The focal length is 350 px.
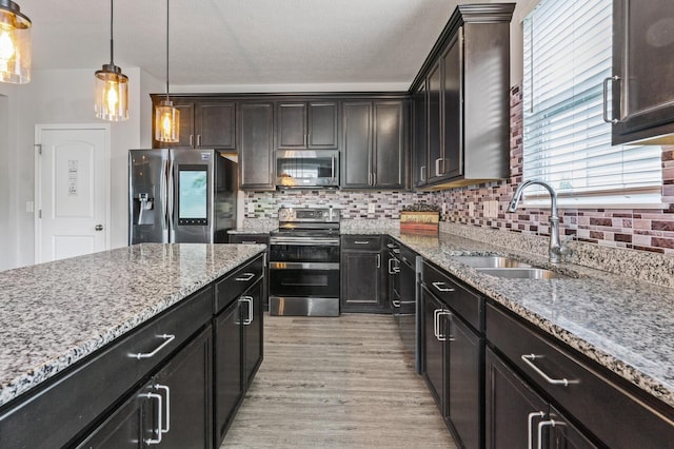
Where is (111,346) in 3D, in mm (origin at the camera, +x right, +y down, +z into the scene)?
(-508, 273, 786)

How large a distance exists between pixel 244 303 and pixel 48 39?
10.6 feet

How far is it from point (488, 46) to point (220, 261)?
6.92 feet

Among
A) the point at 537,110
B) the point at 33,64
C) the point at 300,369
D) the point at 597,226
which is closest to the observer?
the point at 597,226

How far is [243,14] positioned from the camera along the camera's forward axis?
2.68m

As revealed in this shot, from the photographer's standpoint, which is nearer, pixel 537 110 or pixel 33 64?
pixel 537 110

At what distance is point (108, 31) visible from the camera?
298 cm

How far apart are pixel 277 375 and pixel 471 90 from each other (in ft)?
7.48

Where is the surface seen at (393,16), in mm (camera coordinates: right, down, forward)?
(432, -1596, 2682)

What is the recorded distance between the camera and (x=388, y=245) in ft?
11.6

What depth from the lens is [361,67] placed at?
3.66 metres

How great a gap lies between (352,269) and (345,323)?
56 cm

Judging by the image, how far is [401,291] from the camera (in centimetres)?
282

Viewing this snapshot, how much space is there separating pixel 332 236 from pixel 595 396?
119 inches

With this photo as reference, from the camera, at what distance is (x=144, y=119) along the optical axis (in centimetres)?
385

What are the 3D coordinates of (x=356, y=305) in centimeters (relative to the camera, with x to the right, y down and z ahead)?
(21, 85, 368)

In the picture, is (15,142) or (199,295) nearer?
(199,295)

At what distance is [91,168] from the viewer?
3830mm

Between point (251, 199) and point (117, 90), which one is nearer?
point (117, 90)

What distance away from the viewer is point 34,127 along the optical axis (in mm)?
3852

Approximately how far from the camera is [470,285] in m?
1.37

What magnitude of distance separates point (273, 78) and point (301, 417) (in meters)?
3.45

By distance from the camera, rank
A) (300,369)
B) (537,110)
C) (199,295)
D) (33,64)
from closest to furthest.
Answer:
(199,295) → (537,110) → (300,369) → (33,64)
